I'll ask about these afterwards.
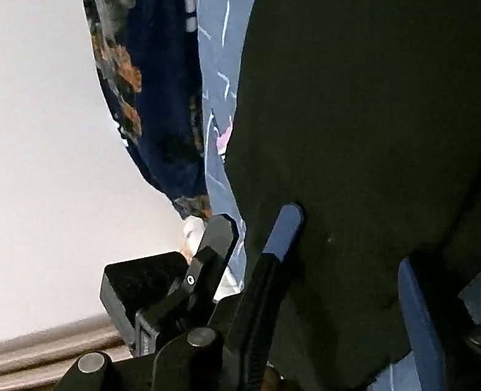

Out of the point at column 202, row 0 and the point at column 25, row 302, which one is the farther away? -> point at column 25, row 302
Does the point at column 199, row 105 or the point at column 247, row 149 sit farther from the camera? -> point at column 199, row 105
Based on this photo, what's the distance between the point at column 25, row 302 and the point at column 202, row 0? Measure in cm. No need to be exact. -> 117
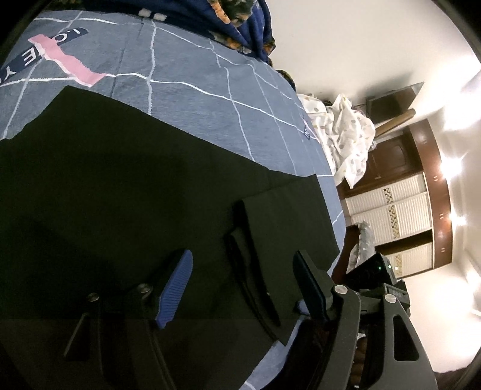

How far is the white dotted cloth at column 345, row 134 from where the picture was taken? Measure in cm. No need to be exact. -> 88
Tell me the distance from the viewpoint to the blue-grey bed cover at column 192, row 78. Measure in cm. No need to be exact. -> 17
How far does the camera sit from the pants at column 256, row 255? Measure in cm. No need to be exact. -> 15
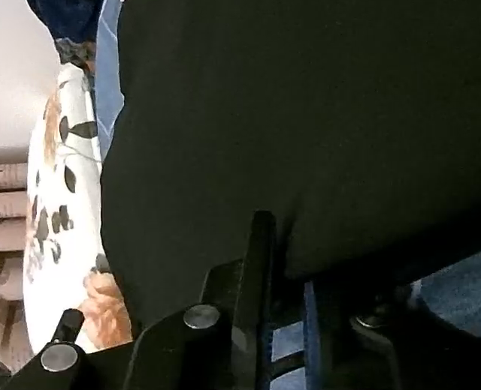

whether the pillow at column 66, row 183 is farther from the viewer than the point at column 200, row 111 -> yes
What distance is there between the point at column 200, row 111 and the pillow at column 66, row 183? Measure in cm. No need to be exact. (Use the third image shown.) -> 72
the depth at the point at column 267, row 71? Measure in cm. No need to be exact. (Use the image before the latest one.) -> 41
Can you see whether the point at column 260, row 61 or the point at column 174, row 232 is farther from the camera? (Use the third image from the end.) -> point at column 174, row 232
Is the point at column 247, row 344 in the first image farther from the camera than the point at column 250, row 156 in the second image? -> no
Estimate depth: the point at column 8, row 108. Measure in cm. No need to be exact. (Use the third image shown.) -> 105
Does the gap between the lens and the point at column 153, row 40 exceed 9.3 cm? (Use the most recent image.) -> yes
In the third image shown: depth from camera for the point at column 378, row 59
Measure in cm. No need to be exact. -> 9
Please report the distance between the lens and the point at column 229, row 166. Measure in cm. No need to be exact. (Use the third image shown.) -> 16
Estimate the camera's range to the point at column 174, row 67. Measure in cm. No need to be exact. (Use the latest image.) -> 20
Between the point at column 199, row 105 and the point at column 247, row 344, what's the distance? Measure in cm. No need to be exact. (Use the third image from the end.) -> 49
